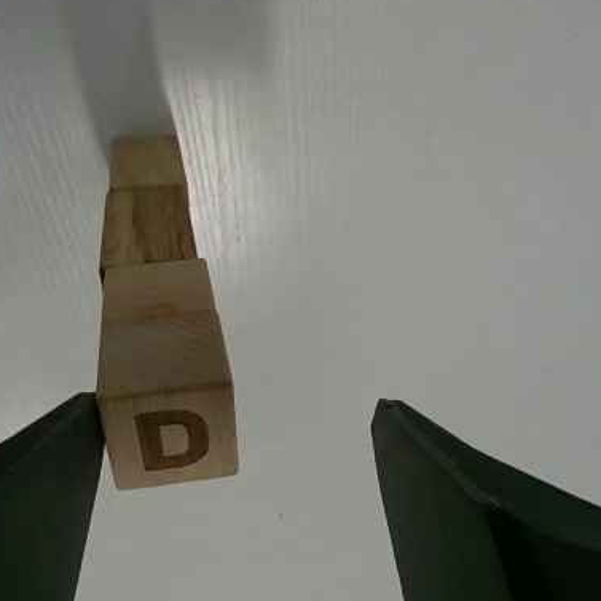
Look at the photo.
Q: Compute the distance along the gripper's forward axis from the finger tips to the wood block near (x=147, y=220).
A: 13.6 centimeters B: 8.0 centimeters
A: B
Q: Need the left-right offset of the wood block near (x=147, y=220) wrt the fingertips.
A: right 2.9 centimeters B: left 2.9 centimeters
A: B
